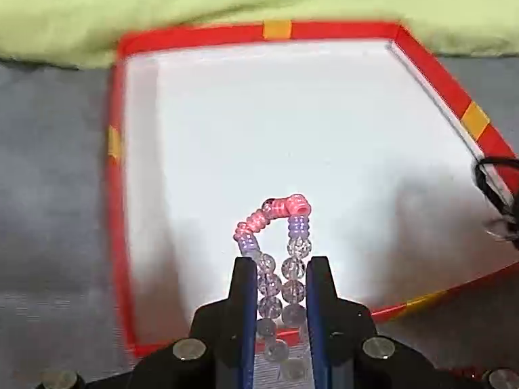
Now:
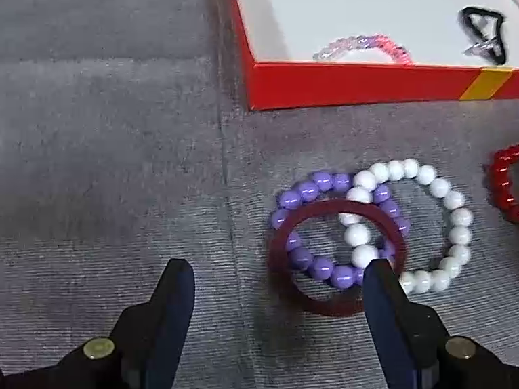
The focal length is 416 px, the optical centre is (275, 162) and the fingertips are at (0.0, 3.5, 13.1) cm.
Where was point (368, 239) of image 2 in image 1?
out of view
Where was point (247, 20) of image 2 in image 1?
[132, 239]
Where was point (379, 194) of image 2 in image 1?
out of view
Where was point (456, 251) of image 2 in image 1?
out of view
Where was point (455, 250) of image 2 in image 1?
out of view
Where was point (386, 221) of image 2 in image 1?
out of view
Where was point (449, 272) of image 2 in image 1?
out of view
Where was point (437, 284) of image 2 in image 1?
out of view
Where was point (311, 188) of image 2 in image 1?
out of view
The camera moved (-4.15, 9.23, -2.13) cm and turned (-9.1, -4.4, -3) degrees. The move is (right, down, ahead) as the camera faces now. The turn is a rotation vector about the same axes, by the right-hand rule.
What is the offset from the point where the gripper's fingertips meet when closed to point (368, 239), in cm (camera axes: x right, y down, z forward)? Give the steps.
In image 1: out of view, so can't triangulate
Depth by eye ~ 16.1 cm
Right of the camera ~ 3.7 cm
Down from the camera ~ 3.1 cm
From the fingertips = (right, down, depth) - fingertips = (3.7, 3.1, 16.1) - (0.0, 3.5, 13.1) = (3.7, -0.4, 3.0) cm
Would the fingertips close on that exact spot? no
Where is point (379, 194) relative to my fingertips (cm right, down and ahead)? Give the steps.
In image 1: out of view, so can't triangulate
Depth by eye ~ 18.1 cm
Right of the camera ~ 4.7 cm
Down from the camera ~ 1.4 cm
From the fingertips = (right, down, depth) - fingertips = (4.7, 1.4, 18.1) - (0.0, 3.5, 13.1) = (4.7, -2.1, 5.0) cm
Would the fingertips close on that exact spot? no
